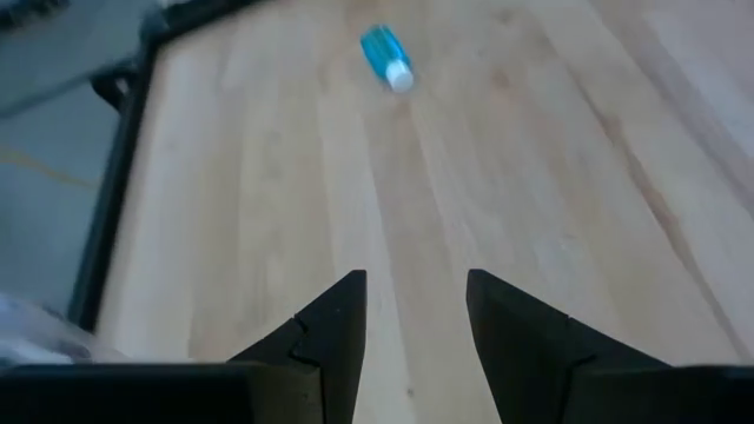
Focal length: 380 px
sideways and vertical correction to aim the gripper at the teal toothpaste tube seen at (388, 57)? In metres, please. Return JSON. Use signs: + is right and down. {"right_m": -0.003, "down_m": -0.074}
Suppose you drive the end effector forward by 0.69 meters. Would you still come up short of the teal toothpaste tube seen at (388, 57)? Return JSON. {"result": false}
